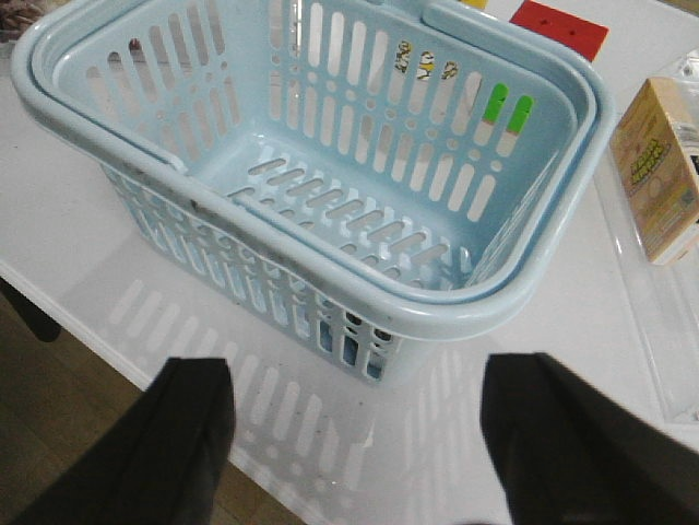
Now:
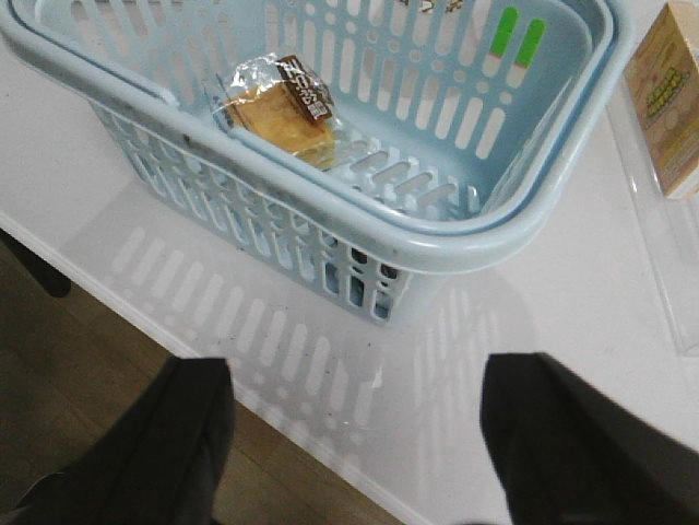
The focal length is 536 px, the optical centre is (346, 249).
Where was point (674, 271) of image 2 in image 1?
[661, 336]
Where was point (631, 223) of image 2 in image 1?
[618, 287]
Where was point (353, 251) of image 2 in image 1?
[348, 314]
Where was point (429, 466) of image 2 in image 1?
out of view
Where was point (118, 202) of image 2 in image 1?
[117, 254]
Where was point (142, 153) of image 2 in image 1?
[146, 210]
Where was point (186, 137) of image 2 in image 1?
[193, 202]
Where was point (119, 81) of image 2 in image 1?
[131, 147]
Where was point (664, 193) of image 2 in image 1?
[649, 258]
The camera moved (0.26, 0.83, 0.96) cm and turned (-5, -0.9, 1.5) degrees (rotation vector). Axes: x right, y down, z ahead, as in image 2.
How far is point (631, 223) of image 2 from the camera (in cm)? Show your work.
In image 1: (618, 287)
Lens distortion: small
With the camera's turn undone = (618, 287) rotated by (5, 0.9, -1.5) degrees = (628, 233)
Shift in y = 233 - 223 = 10 px
Pixels from centre = 233 - 249 = -16 px
Depth = (focal length * move down - pixels from centre * move ahead) / shift = (536 * 0.83 - (-16) * 0.96) / 10 = (444.88 - (-15.36)) / 10 = 460.24 / 10 = 46.0 cm
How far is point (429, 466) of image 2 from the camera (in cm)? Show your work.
In image 1: out of view, so can't triangulate
Estimated depth ~ 35.7 cm
